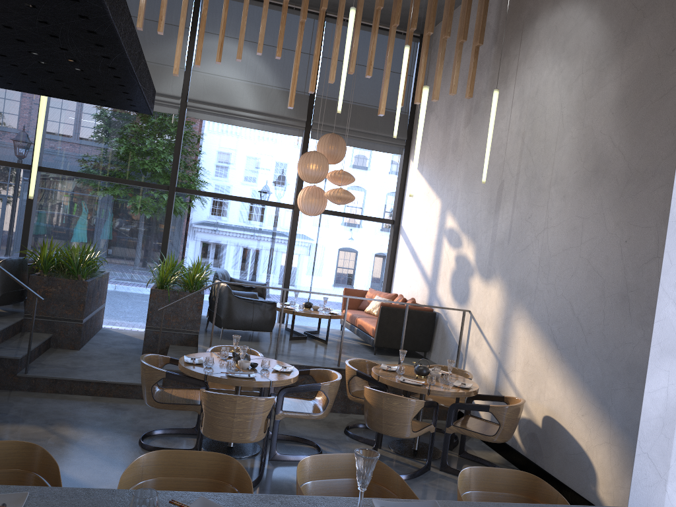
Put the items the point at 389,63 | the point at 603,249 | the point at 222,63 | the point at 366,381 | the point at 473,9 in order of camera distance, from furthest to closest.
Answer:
the point at 222,63, the point at 473,9, the point at 389,63, the point at 366,381, the point at 603,249

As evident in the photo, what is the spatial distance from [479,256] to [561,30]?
271 cm

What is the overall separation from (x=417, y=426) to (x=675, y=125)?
10.8ft

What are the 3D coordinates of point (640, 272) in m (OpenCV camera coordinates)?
(2.39, 0.15, 4.63)

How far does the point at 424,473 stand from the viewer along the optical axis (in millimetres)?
5375

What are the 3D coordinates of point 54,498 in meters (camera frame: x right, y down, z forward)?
(-0.84, 0.73, 1.74)

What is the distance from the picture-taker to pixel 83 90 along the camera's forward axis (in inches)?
67.2

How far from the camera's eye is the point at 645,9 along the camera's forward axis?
4.97 m

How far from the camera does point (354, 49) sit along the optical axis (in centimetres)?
726

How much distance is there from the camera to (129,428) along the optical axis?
5.52m

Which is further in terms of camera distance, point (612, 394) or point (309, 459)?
point (612, 394)

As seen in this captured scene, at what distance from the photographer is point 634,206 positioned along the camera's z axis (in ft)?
15.7

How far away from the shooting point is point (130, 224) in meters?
9.56

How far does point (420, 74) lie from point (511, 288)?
9.76 ft

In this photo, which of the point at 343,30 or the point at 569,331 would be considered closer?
the point at 569,331

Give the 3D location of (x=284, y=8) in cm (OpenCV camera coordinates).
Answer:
(-64, -295, 705)

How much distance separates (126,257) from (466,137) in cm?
569

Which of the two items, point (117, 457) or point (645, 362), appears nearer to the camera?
point (645, 362)

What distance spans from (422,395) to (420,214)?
4.10m

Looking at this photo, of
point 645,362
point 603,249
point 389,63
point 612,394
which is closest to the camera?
point 645,362

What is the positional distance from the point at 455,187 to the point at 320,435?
4.04m

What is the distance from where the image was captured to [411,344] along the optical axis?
8219 millimetres

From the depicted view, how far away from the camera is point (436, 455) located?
19.3ft
